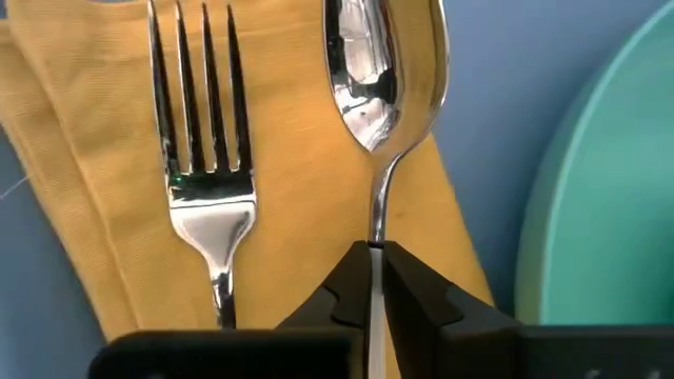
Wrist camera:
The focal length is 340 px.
Now find how far the spoon at pixel (371, 74) is from the fork at pixel (213, 216).
Answer:
The distance of the fork at pixel (213, 216) from the spoon at pixel (371, 74) is about 6.8 cm.
what's the real distance pixel (94, 104) to the folded yellow napkin at pixel (284, 211)
Answer:
Taking depth into account, pixel (94, 104) and the folded yellow napkin at pixel (284, 211) are 6.1 cm apart.
Is the spoon at pixel (371, 74) out past 5 cm from the camera?
Answer:
yep
How far does the camera sit from the fork at pixel (213, 216)?
Answer:
The image puts the fork at pixel (213, 216) at a depth of 10.3 cm.
Work out how far the folded yellow napkin at pixel (284, 211) is from the camera's viewpoint.
Answer:
The camera's distance to the folded yellow napkin at pixel (284, 211) comes out to 11.1 cm.
